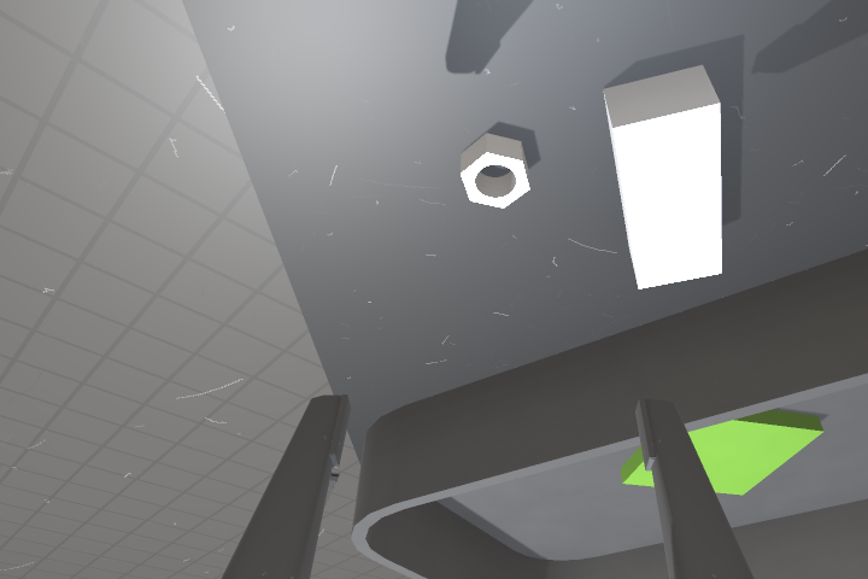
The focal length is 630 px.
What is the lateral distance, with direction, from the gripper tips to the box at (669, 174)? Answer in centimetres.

4.9 right

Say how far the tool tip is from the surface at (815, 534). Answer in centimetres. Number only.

35.2

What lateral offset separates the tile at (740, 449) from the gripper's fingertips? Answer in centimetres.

12.3 right

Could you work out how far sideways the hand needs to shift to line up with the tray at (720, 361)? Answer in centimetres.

8.3 right

